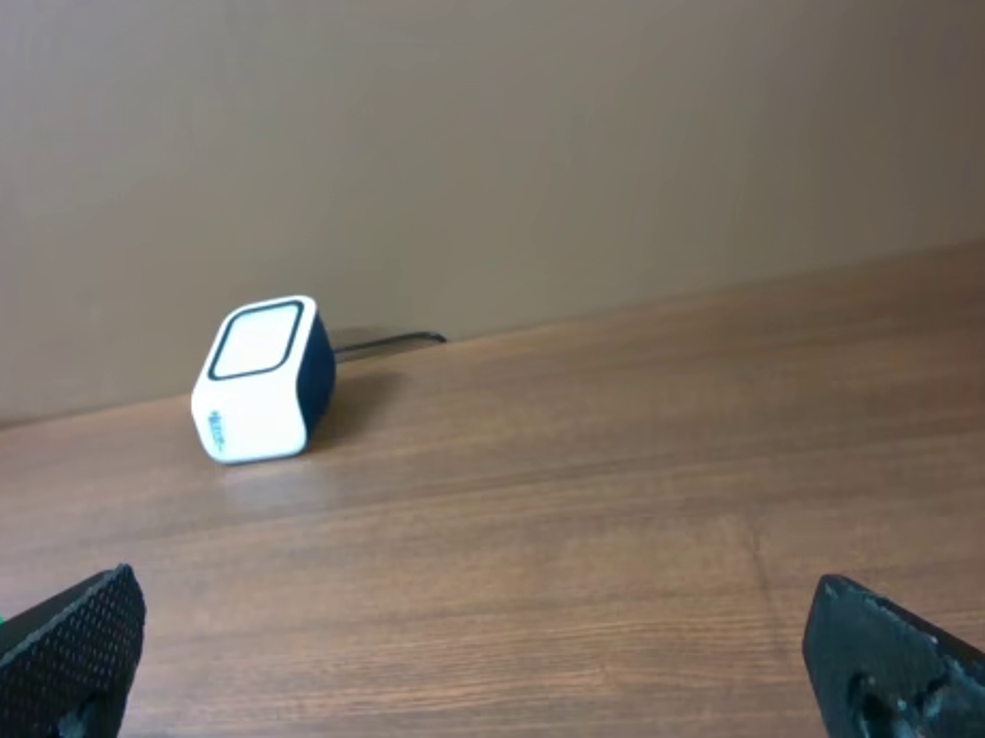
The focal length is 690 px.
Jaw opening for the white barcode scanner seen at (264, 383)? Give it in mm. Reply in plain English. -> The real-world width of the white barcode scanner seen at (264, 383) is close to 111 millimeters.
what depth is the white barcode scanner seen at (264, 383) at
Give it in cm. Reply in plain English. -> The range from the camera to the white barcode scanner seen at (264, 383) is 51.1 centimeters.
